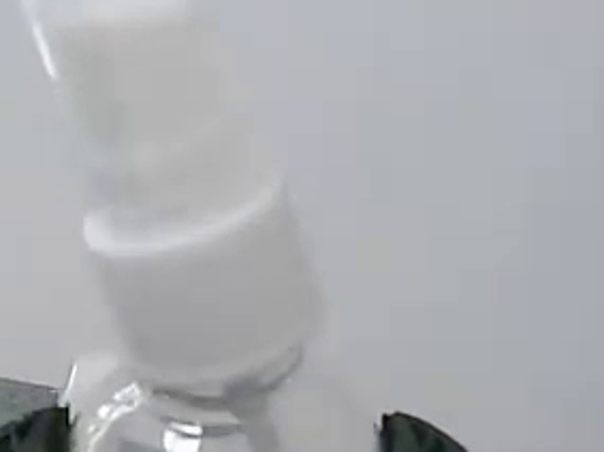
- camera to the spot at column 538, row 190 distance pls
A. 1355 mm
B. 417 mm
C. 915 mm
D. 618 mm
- B.
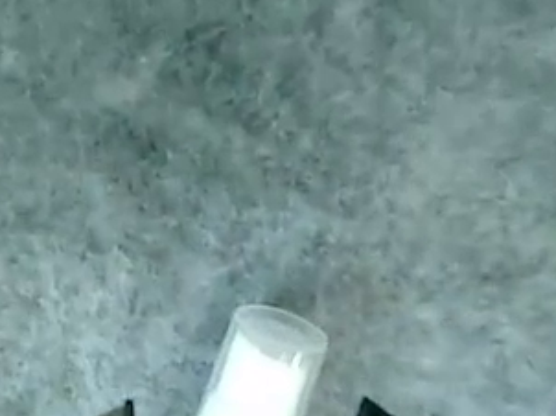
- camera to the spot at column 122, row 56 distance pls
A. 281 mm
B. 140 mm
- B.
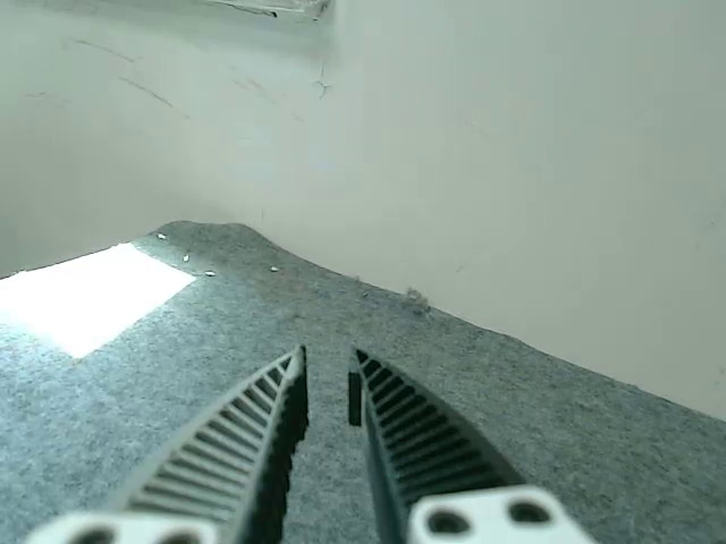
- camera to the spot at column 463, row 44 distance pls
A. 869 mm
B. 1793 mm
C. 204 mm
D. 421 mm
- D.
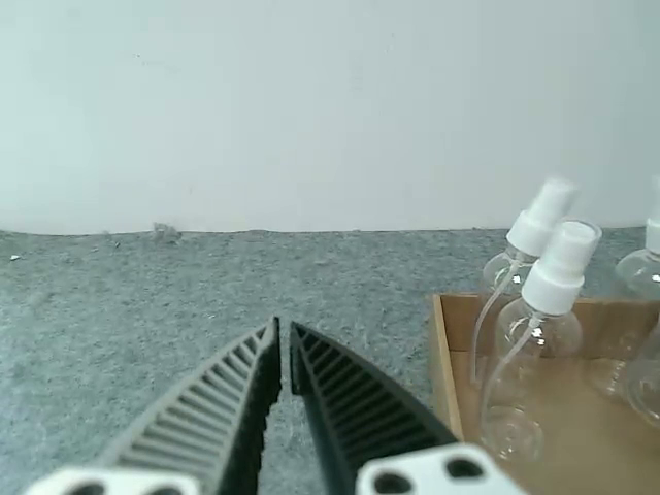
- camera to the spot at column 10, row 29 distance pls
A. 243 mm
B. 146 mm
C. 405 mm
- C.
